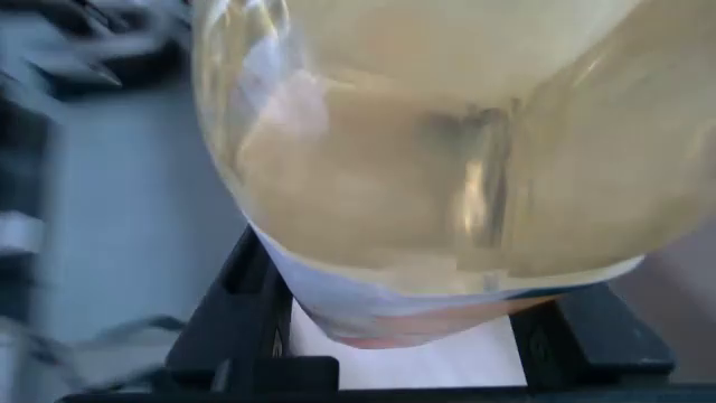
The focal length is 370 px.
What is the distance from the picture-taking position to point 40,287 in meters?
0.436

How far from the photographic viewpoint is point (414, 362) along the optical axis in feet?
1.244

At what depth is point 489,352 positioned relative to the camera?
387 mm

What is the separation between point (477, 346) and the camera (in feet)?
1.286

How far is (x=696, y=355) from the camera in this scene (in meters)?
0.401

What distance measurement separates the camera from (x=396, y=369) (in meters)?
0.370

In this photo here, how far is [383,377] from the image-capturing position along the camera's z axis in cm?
36.5

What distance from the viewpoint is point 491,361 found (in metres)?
0.381
